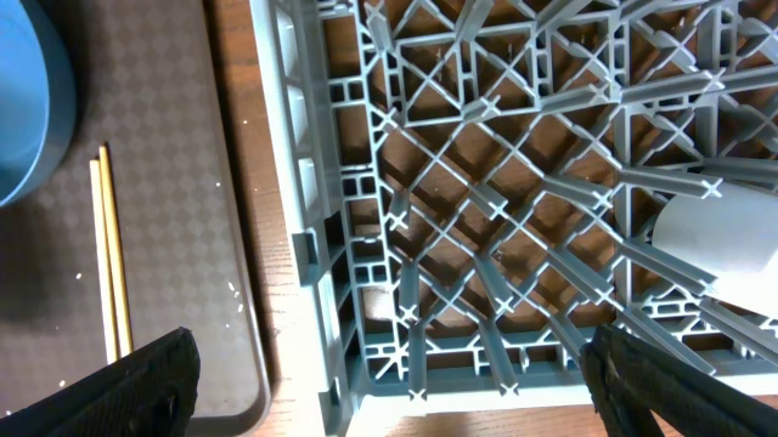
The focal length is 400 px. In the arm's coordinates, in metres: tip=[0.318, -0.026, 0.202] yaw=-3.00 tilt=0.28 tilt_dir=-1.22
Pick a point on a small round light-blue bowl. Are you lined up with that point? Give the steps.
Small round light-blue bowl: pixel (22, 155)
Spot straight below the gripper: (403, 219)
Error right in the picture ≈ -0.305 m
Error up in the picture ≈ 0.049 m
Picture right, in the arm's axes = (cos(yaw), sin(yaw)) = (cos(-3.00), sin(-3.00)) = (-0.990, -0.141)
Picture up, in the arm's axes = (-sin(yaw), cos(yaw)) = (0.141, -0.990)
Move = error right · picture right + error up · picture up = -0.305 · (-0.990, -0.141) + 0.049 · (0.141, -0.990) = (0.309, -0.006) m
Target = tip + move = (0.318, -0.026) + (0.309, -0.006) = (0.627, -0.032) m
Length of the move = √(0.309² + (-0.006)²) = 0.309 m
Lined up (within 0.02 m)? 0.309 ≥ 0.02, so no
